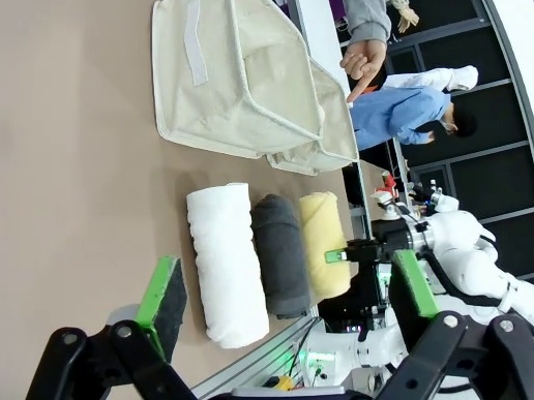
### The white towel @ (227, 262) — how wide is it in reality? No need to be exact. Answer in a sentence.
The real-world width of the white towel @ (227, 262) is close to 8 cm.

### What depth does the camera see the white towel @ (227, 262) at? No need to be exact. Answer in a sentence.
The white towel @ (227, 262) appears at a camera distance of 44 cm.

